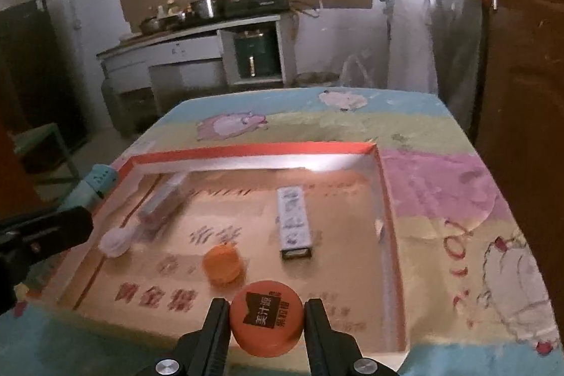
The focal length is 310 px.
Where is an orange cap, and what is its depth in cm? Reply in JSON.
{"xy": [265, 312], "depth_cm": 11.7}
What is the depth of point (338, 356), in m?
0.087
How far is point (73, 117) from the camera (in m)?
2.294
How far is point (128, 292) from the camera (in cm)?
24.2
